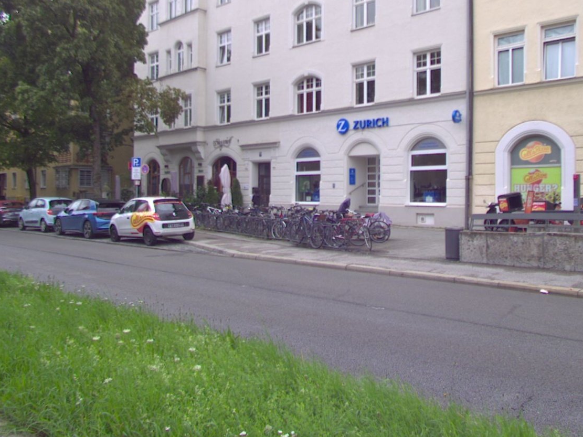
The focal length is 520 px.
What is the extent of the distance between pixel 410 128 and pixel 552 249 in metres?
12.4

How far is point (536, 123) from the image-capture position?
1799 centimetres

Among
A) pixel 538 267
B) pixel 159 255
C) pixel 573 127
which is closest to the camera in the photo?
pixel 538 267

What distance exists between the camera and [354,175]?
24.6 m

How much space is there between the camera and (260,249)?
1539 cm

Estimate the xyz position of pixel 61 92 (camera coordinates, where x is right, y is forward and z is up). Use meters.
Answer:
(-11.83, 27.60, 6.39)

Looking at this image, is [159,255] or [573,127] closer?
[159,255]

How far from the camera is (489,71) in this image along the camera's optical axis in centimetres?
1918

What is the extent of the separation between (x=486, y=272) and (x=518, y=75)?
11479 mm

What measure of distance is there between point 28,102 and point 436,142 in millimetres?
18604

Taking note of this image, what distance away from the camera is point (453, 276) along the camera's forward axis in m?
9.96

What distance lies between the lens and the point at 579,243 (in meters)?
9.65

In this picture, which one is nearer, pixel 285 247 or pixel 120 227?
pixel 285 247

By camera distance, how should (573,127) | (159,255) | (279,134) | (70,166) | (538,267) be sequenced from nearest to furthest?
(538,267), (159,255), (573,127), (279,134), (70,166)

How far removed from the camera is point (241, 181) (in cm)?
2961

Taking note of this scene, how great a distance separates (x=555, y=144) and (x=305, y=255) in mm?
10497

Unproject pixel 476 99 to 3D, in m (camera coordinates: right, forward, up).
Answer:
(7.16, 19.59, 4.48)

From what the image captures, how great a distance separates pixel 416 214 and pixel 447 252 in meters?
7.98

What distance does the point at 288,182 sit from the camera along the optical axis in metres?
27.0

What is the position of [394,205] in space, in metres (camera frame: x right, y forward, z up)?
(4.49, 22.44, 0.53)

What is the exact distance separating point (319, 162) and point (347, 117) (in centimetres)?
273

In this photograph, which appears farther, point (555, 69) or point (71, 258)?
point (555, 69)

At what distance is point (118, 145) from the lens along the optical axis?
43.8 metres
